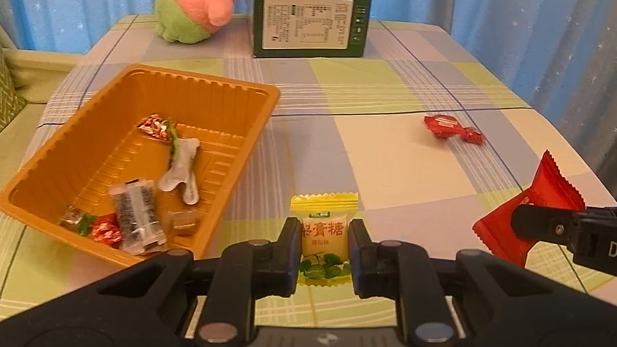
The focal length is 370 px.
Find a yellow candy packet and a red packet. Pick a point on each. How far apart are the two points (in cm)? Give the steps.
Yellow candy packet: pixel (324, 216), depth ≈ 14.9 cm
Red packet: pixel (552, 191), depth ≈ 18.7 cm
Offset in the image plane ≈ 13.5 cm
Depth offset = 18.7 − 14.9 = 3.8 cm
Distance = √(offset in the image plane² + depth offset²) = √(13.5² + 3.8²) = 14.0 cm
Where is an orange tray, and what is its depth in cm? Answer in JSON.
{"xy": [98, 151], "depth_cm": 36.9}
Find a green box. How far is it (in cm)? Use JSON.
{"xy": [318, 14], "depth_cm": 60.8}
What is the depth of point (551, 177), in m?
0.191
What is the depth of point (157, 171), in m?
0.386
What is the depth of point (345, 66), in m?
0.641
